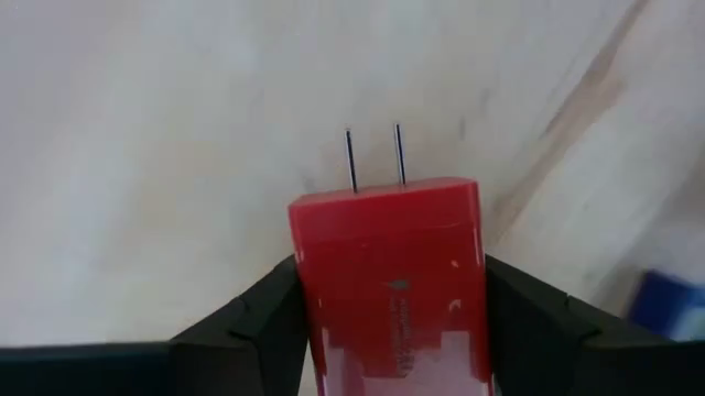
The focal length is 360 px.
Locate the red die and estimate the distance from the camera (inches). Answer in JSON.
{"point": null, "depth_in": null}
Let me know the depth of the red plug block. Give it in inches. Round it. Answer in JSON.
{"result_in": 3}
